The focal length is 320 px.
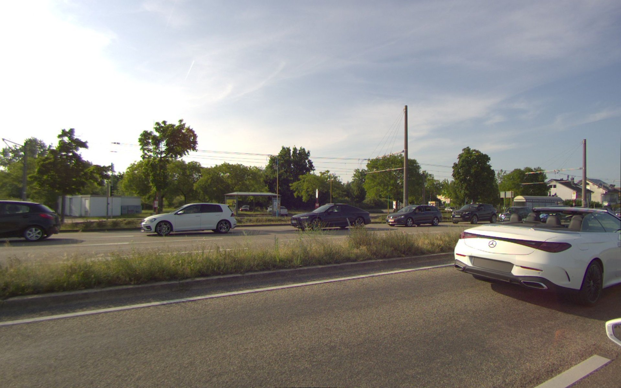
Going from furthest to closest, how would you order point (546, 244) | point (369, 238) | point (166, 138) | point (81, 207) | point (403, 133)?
point (81, 207) → point (403, 133) → point (166, 138) → point (369, 238) → point (546, 244)

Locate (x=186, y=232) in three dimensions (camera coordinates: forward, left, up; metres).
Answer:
(14.68, 5.84, -1.60)

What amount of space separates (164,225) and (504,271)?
13.5 meters

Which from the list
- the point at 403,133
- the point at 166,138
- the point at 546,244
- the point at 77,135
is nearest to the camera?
the point at 546,244

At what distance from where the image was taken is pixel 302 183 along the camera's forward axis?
2044 inches

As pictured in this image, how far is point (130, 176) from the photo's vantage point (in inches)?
1948

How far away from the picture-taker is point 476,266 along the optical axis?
13.1 ft

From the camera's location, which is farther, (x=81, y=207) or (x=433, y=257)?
(x=81, y=207)

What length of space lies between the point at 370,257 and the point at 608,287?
4.23 m

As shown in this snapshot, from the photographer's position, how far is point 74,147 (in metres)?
21.8

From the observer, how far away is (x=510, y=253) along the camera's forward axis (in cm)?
396

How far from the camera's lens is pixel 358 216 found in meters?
18.8

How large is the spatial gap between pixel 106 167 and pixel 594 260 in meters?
26.6

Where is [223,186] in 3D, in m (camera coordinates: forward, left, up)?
(44.31, 12.52, 1.35)

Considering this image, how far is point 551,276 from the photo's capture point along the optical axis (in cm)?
411

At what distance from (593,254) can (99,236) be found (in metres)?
14.8

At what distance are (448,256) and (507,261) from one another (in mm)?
674

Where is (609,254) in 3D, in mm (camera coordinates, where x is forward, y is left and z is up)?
(5049, -4703, -892)

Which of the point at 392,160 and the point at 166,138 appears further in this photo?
the point at 392,160

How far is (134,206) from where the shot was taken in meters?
48.1

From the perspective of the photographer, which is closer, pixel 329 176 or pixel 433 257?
pixel 433 257

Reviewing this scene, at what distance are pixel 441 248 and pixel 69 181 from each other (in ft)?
79.9

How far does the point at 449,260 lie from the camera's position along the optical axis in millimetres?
4245
